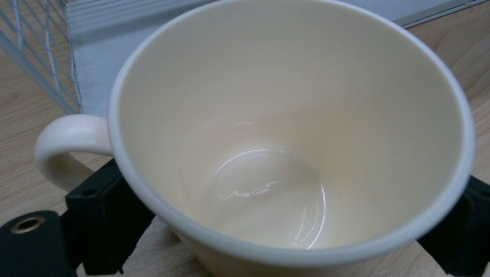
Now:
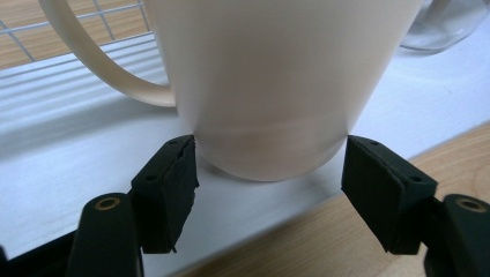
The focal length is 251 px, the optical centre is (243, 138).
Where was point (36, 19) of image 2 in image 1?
out of view
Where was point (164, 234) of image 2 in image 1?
on the gripper
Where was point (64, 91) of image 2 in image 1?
[122, 10]
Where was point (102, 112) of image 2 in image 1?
[150, 19]
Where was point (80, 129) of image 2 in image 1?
[137, 28]
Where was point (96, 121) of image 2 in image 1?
[147, 24]
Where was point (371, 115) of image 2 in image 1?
hidden
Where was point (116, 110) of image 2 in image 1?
[159, 18]
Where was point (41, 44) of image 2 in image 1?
out of view
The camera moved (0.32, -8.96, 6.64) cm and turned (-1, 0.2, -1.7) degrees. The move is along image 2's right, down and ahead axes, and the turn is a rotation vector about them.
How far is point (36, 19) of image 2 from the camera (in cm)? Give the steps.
Match in image 1: out of view, so can't triangulate
Depth ≈ 21.1 cm
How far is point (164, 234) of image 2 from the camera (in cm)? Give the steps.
Match in image 1: it moves with the camera, so can't triangulate
Depth ≈ 6.9 cm
